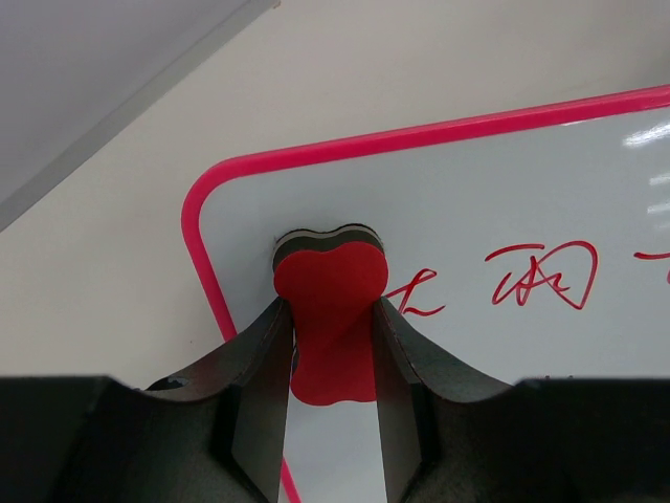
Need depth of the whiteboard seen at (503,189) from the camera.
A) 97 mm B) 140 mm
B
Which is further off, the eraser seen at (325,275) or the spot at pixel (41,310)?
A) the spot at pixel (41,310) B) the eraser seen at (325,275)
A
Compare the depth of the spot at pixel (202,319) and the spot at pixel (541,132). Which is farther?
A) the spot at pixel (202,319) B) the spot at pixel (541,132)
A
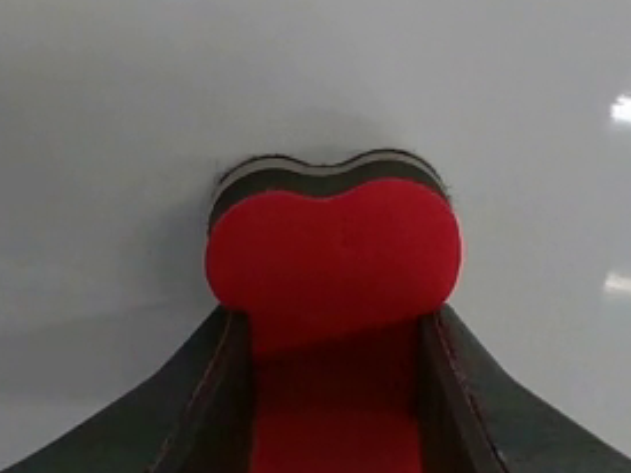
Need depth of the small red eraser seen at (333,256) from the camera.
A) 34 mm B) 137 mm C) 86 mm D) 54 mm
B
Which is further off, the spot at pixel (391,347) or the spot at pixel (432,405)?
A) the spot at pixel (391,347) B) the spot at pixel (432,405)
A
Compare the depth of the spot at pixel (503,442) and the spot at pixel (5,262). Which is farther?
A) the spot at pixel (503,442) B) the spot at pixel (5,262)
B
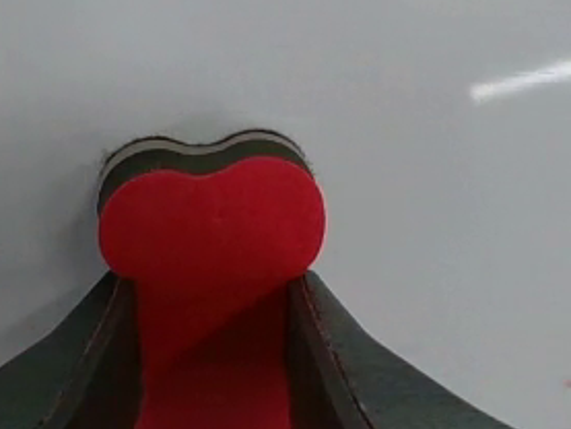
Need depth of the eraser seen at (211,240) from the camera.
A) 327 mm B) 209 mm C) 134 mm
C
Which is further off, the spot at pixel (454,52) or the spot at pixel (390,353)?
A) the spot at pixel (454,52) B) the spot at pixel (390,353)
A
